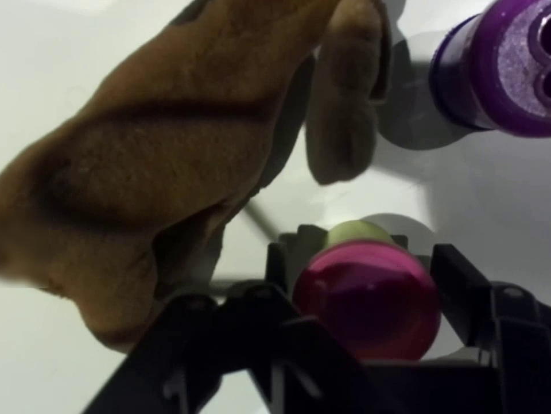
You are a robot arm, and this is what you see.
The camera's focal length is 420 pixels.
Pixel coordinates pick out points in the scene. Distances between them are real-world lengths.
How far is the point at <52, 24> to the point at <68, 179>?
11.2 cm
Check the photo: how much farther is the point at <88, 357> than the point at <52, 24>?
3.9 cm
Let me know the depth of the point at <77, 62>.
19.3 cm
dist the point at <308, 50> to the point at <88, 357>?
19.7 cm
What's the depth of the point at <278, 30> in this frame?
12.8 cm
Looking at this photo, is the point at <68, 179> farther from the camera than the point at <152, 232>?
No
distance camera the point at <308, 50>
13.4 cm
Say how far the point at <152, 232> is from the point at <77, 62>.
10.1 cm
